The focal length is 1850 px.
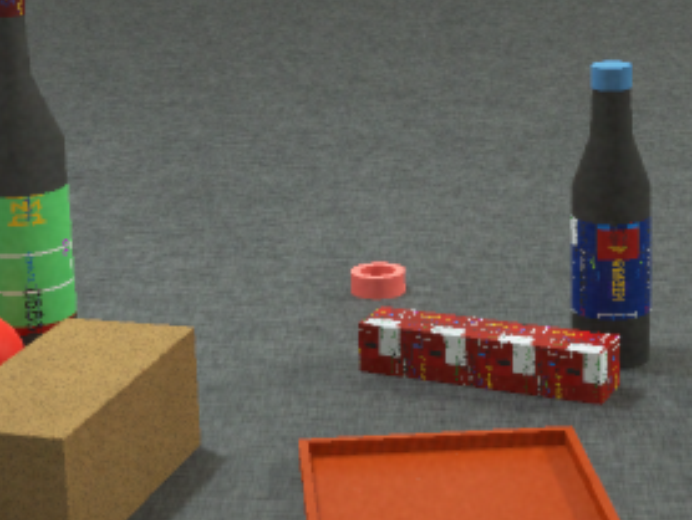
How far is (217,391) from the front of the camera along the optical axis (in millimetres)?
1405

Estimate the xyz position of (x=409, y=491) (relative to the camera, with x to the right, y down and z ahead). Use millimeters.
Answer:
(41, 150, 1210)

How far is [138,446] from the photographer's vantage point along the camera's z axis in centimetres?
119.5

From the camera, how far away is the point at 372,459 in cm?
126.3

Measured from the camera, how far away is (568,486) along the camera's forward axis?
121.2cm

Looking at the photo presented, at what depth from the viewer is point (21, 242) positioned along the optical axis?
1.400m

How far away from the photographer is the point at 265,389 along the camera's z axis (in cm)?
140.7

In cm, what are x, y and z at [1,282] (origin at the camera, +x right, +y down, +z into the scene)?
(-26.4, 1.7, 141.0)

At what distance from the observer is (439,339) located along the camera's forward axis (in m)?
1.401

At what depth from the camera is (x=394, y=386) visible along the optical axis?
140.5cm

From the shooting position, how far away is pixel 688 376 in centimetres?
140.9

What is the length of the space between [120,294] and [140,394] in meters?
0.464

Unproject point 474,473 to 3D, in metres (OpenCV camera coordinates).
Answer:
(0.084, 0.141, 1.235)
